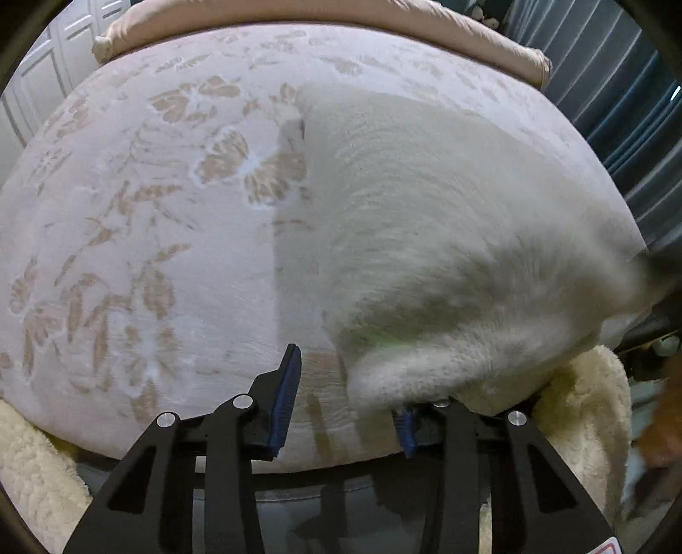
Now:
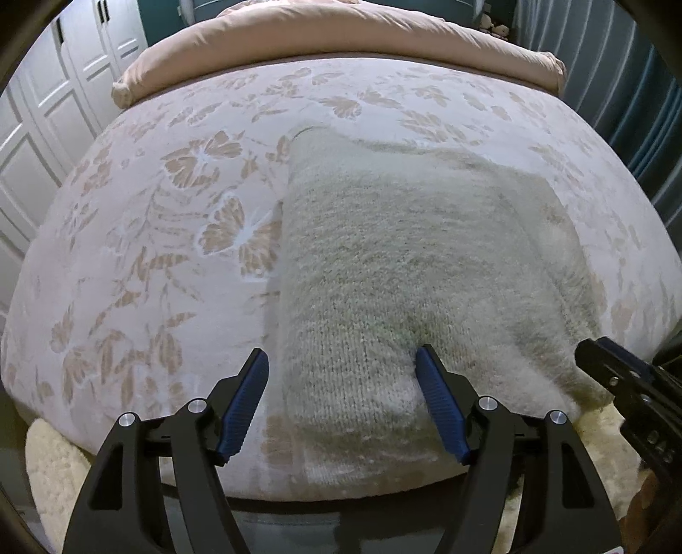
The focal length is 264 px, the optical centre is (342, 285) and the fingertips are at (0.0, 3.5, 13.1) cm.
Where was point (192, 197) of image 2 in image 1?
[185, 131]
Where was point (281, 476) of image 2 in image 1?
[303, 438]
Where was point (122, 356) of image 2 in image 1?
[94, 304]
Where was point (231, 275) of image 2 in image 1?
[236, 203]
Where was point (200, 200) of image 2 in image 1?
[195, 134]
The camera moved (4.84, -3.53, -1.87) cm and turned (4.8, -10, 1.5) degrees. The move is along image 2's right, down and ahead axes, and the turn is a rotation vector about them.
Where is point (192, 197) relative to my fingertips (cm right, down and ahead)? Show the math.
Same point in image 1: (185, 131)
Lens distortion: too large to triangulate
Depth by eye ~ 26.4 cm
Right of the camera ~ -17.9 cm
Down from the camera ~ -10.5 cm
From the fingertips = (right, down, depth) - fingertips = (-17.9, -10.5, 26.4) - (0.0, 3.5, 13.1) = (-17.9, -14.0, 13.3) cm
Would closing now pinch that exact spot? no
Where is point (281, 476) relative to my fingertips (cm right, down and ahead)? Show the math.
Same point in image 1: (303, 438)
Lens distortion: too large to triangulate
Depth by eye ~ 14.9 cm
Right of the camera ~ -4.4 cm
Down from the camera ~ 13.7 cm
From the fingertips = (right, down, depth) - fingertips = (-4.4, 13.7, 14.9) - (0.0, 3.5, 13.1) = (-4.4, 10.2, 1.8) cm
Would closing now pinch that exact spot? no
